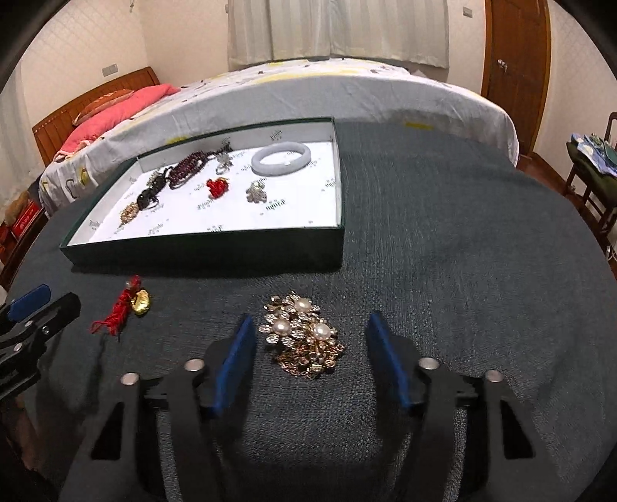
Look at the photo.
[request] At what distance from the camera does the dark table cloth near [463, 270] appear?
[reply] 13.8 cm.
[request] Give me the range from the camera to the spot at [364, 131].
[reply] 34.4 cm.
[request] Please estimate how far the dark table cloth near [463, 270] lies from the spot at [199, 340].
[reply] 17.7 cm.
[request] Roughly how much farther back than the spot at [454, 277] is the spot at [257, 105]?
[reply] 27.9 cm.
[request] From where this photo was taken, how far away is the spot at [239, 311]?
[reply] 13.7 cm.
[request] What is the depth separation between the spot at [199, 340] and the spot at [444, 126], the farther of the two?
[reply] 25.6 cm.
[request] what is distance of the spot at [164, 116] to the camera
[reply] 44.2 cm.
